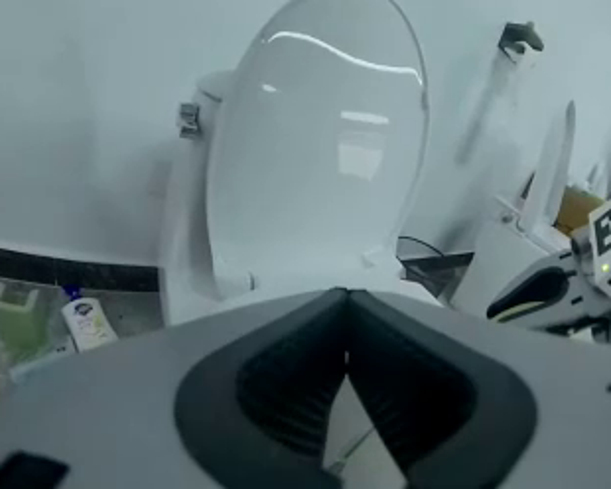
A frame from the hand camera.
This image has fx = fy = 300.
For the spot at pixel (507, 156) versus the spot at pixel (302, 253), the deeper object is the spot at pixel (507, 156).
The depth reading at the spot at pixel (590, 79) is 1167 mm.
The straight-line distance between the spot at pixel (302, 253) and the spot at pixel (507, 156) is 1233 mm.
